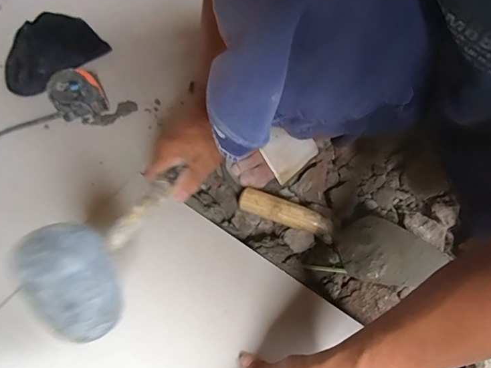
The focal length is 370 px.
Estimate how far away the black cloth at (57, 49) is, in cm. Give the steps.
Endpoints: (6, 87), (96, 33)
Real size ~ 15.9 cm
Apparent size = sqrt((96 - 6)**2 + (87 - 33)**2) = 105 px
Distance from the camera = focal length * real size / apparent size = 370 * 15.9 / 105 = 56.0 cm
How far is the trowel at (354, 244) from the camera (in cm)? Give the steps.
Endpoints: (241, 210), (449, 257)
Real size ~ 29.8 cm
Apparent size = sqrt((449 - 241)**2 + (257 - 210)**2) = 213 px
Distance from the camera = focal length * real size / apparent size = 370 * 29.8 / 213 = 51.8 cm
